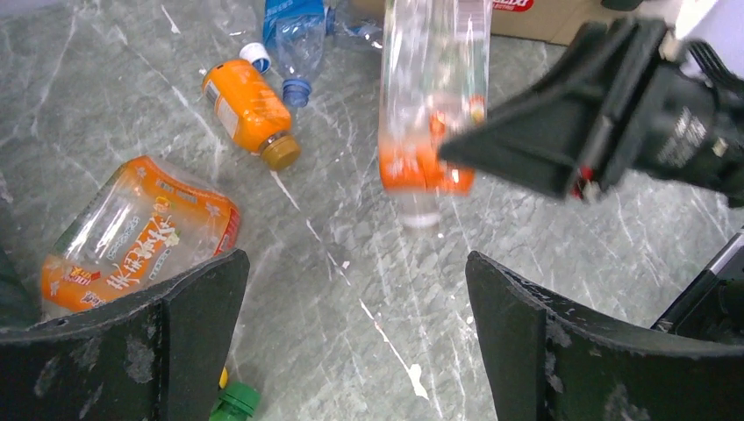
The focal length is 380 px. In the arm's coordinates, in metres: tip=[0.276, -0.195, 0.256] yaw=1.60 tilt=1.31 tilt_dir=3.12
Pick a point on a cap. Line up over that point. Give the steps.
Cap: at (280, 153)
Going straight down, the gripper lands at: (318, 330)
Offset right in the picture ≈ -0.052 m
Offset up in the picture ≈ 0.167 m
Picture right, in the arm's axes = (cos(yaw), sin(yaw)) = (cos(1.60), sin(1.60)) = (-0.029, 1.000)
Picture up, in the arm's axes = (-sin(yaw), cos(yaw)) = (-1.000, -0.029)
Move = offset right * picture right + offset up * picture up = -0.052 * (-0.029, 1.000) + 0.167 * (-1.000, -0.029) = (-0.165, -0.057) m
New position = tip + move = (0.276, -0.195) + (-0.165, -0.057) = (0.111, -0.252) m
Distance to move = sqrt((-0.165)^2 + (-0.057)^2) = 0.175 m
Lined up before the move (within 0.02 m)? 0.175 >= 0.02, so no
